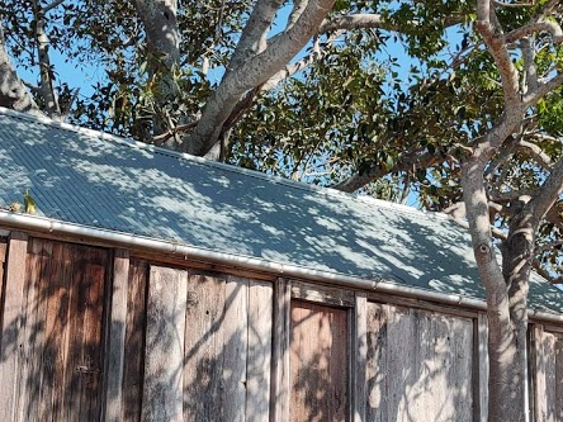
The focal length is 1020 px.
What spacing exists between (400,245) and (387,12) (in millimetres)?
4264

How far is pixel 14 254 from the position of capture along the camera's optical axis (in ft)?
34.1

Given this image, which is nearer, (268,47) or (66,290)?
(66,290)

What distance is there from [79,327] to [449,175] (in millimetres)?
11985

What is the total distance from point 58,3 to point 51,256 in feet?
36.7

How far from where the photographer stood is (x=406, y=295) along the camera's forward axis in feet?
45.7

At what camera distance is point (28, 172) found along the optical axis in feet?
37.9

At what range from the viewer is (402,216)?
17387 mm

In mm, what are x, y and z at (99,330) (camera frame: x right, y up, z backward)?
(-1991, -1308, -11027)

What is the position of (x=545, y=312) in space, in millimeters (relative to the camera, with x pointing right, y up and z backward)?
(3852, -1508, -15634)

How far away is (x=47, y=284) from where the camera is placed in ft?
35.1

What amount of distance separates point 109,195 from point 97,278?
4.29ft

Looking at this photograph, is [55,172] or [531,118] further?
[531,118]

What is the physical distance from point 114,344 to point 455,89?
10.1m

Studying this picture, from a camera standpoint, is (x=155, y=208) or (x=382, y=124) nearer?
(x=155, y=208)

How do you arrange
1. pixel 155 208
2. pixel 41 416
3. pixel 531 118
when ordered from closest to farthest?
pixel 41 416, pixel 155 208, pixel 531 118

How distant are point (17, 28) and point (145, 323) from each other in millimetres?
11293

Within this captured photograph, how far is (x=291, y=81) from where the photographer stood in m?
21.6

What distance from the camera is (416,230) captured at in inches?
666

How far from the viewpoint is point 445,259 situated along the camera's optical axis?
52.3 ft

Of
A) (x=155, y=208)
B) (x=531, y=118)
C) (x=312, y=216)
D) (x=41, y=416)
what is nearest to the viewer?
(x=41, y=416)

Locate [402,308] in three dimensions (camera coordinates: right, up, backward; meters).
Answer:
(1.61, -1.32, -14.01)

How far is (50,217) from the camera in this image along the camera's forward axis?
1057cm
